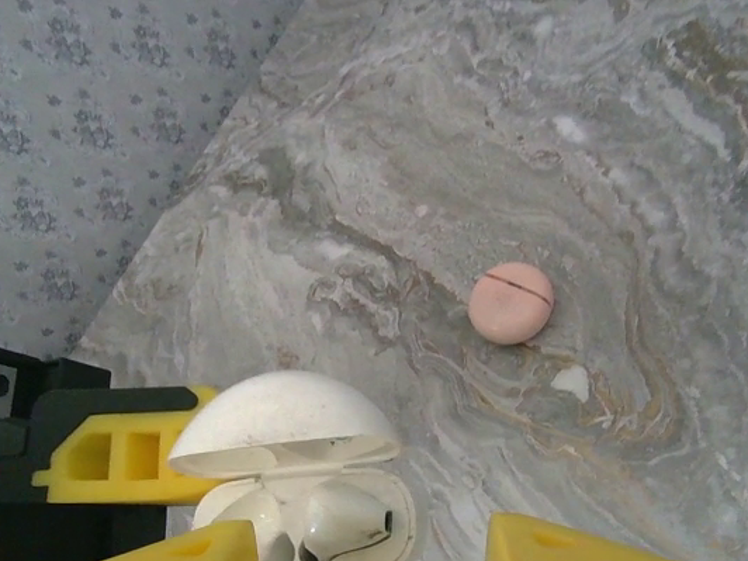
Query: Cropping in from just one edge, from which edge, bottom or top, would the earbud seen at column 350, row 520 survive longer than the pink round pod?
Result: top
Query: From which side should air be blown at the pink round pod to move it toward the photo's middle, right or left?
Result: right
Query: To crop this photo so the pink round pod stays in but the earbud seen at column 350, row 520 is cut off, which side should I trim from, right or left?
Result: left
Query: A robot reported the pink round pod as the more distant object compared with the earbud seen at column 350, row 520. Was that report accurate?
Result: yes
Query: Would an on-camera flash light the pink round pod more strongly than the earbud seen at column 350, row 520?
Result: no
